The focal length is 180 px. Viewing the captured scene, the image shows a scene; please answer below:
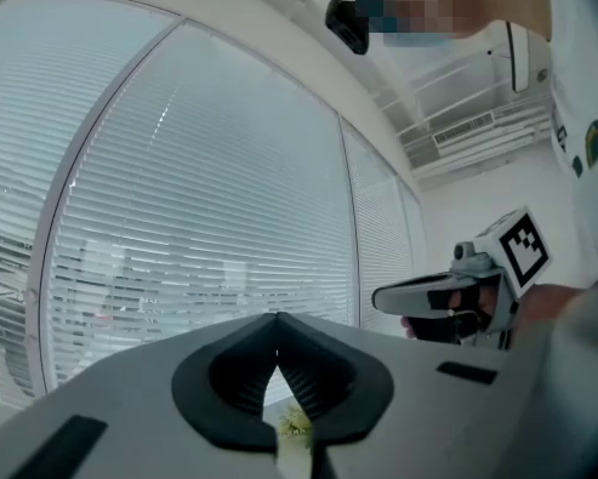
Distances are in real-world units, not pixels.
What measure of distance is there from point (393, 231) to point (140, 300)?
4.980ft

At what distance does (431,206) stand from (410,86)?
71.09 inches

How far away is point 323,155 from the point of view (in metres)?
0.841

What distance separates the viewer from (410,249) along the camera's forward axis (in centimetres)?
168.0

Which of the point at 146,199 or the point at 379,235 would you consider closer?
the point at 146,199

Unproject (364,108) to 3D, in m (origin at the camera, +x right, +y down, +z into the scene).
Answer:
(0.692, -1.309, 1.573)

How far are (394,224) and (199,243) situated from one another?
4.736 feet

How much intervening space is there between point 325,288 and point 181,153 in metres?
0.657

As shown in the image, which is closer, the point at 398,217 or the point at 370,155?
the point at 370,155

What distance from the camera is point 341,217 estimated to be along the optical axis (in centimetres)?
85.1

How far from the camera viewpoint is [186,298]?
1.195 feet

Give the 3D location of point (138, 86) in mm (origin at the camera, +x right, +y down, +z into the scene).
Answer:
(-442, -436, 303)

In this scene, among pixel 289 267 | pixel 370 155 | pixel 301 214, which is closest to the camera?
pixel 289 267

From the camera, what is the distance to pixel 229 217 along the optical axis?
46.9 centimetres

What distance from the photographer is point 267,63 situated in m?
0.698

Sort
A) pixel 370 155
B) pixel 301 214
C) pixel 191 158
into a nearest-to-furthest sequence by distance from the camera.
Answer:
pixel 191 158 < pixel 301 214 < pixel 370 155

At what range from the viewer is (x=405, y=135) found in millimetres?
2463

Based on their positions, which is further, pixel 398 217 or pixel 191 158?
pixel 398 217

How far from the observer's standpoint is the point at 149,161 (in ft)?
1.097

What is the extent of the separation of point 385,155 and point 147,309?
6.549 ft

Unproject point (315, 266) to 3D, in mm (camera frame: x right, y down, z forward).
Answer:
(63, 99, 677)

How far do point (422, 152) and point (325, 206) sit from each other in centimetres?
302.7

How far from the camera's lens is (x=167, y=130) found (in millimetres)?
368
